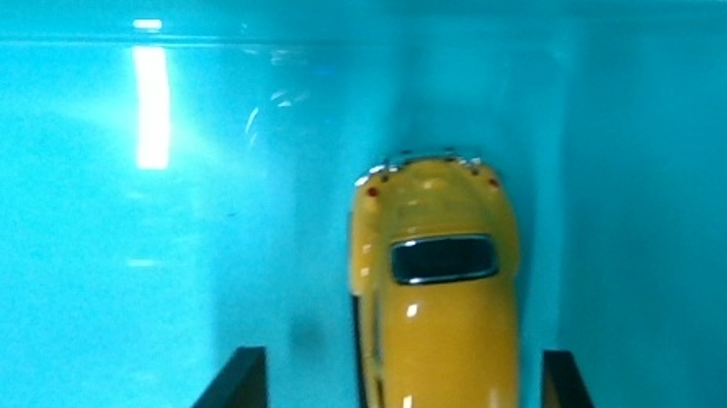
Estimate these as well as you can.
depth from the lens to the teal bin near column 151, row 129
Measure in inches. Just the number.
6.4

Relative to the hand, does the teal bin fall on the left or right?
left

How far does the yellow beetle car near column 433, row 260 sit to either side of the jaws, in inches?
0.3 to the right

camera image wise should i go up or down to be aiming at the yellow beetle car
up

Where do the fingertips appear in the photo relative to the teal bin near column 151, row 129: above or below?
below

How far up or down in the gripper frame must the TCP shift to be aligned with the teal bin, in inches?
2.5 up

